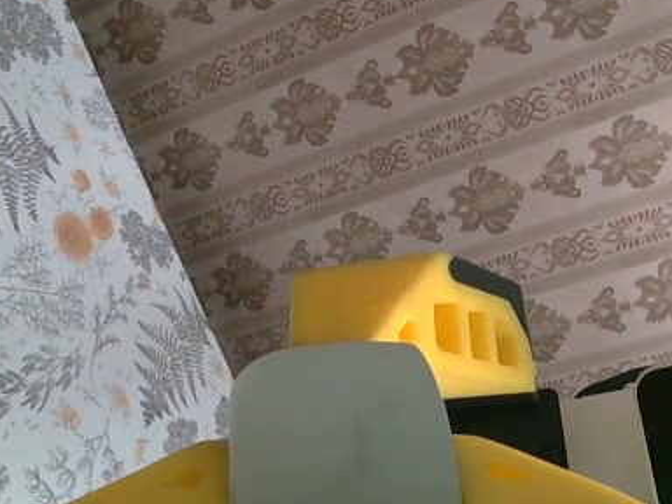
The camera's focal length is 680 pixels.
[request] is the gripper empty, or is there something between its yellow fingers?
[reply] there's a pale, rounded object between the fingers.
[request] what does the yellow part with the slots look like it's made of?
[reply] plastic, maybe 3d printed
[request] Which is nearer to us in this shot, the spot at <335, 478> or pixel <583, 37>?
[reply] The closer one is the spot at <335, 478>.
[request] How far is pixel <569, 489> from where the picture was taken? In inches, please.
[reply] Maybe 3.0in.
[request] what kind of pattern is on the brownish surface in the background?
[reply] stripes with floral motifs
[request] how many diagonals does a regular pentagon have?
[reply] a regular pentagon has five diagonals.
